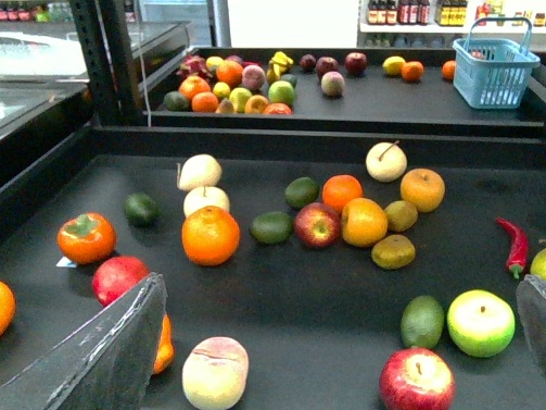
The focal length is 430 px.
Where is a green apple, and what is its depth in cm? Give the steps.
Position in the image: (481, 321)
Opposite edges: (462, 350), (497, 297)
Apparent span = √((497 - 462)² + (350 - 297)²) = 64 px
Real span ≈ 8.9 cm
Depth = focal length × real span / apparent span = 430 × 8.9 / 64 = 59.8 cm
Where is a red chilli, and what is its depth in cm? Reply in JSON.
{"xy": [517, 245], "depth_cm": 75.8}
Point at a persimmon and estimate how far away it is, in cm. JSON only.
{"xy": [86, 236], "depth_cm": 70.1}
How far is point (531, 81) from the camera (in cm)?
153.4
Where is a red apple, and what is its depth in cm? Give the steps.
Position in the image: (417, 385)
Opposite edges: (381, 375), (452, 399)
Apparent span = √((452 - 381)² + (399 - 375)²) = 75 px
Real span ≈ 8.0 cm
Depth = focal length × real span / apparent span = 430 × 8.0 / 75 = 45.9 cm
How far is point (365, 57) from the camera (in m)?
1.888
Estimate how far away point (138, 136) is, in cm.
105.5
